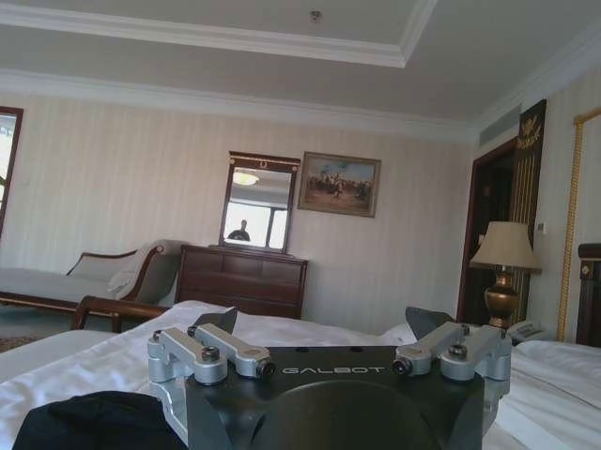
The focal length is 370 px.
Could you figure out which of the surface at (x=310, y=65) and the shirt @ (x=89, y=423) is farther away?
Answer: The surface at (x=310, y=65).
Is the surface at (x=305, y=313) in excess of 6 meters from the lens?
Answer: No.
How far into the scene is the surface at (x=284, y=285), counting from the camera?
Answer: 3.28 meters.
Which lies at the greater depth: the surface at (x=121, y=277) or the surface at (x=16, y=110)?
Answer: The surface at (x=16, y=110).
